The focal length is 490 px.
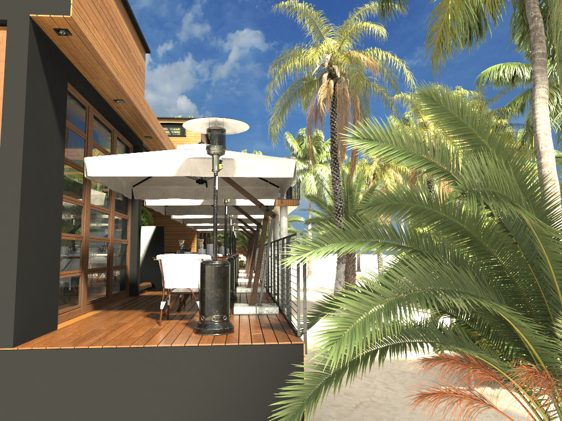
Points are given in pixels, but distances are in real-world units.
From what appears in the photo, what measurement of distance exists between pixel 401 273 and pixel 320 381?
1.08 meters

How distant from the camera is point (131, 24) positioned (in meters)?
8.55

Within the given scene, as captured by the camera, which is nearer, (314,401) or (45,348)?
(314,401)

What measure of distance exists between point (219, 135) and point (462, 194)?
2.96 meters

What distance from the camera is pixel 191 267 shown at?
5.47m

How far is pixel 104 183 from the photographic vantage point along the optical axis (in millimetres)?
6248

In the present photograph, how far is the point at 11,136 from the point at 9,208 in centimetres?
65

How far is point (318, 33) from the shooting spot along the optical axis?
2079 cm

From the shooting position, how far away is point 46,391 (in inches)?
163

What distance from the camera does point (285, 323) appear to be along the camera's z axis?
5.53 metres

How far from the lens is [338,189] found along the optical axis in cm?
2007

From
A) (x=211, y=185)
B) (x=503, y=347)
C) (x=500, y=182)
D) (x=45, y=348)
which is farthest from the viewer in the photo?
(x=211, y=185)

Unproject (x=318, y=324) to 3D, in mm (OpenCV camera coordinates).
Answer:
(1330, 4359, 17219)

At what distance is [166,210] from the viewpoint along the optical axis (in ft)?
36.6

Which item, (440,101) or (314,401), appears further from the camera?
(440,101)

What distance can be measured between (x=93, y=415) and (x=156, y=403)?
1.77 ft

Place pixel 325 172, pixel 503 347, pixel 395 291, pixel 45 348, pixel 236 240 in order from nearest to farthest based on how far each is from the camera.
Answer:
pixel 395 291
pixel 45 348
pixel 503 347
pixel 236 240
pixel 325 172

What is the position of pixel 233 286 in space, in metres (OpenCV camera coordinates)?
(-0.80, 1.44, 8.17)

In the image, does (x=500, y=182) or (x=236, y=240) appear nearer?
(x=500, y=182)

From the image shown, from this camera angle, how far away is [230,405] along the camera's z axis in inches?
168

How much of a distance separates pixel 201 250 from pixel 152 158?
157cm

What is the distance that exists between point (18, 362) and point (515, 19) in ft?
48.3

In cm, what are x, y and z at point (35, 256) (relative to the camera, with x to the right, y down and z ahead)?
(-233, 53, 461)
